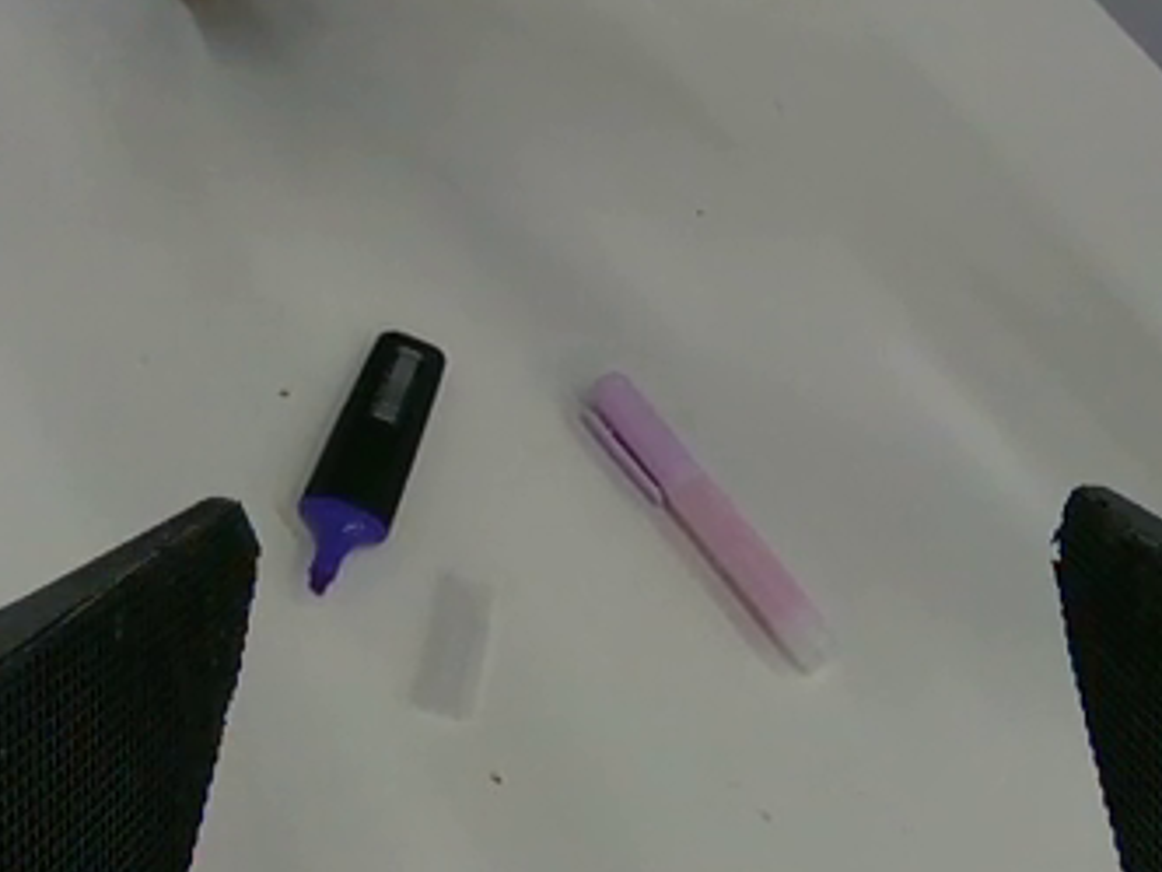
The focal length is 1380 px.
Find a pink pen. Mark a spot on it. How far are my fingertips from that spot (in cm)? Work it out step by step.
Where the fingertips would meet: at (645, 523), depth ≈ 14.9 cm
Pink pen: at (635, 436), depth ≈ 45.3 cm
Ahead = object depth - fingertip depth = 45.3 - 14.9 = 30.4 cm
Right of the fingertips ≈ -0.7 cm
Down from the fingertips ≈ 0.9 cm
Distance = √(ahead² + right² + down²) = √(30.4² + (-0.7)² + 0.9²) = 30.4 cm
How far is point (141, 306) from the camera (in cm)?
43.1
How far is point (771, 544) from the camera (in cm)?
46.6
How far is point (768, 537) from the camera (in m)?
0.467
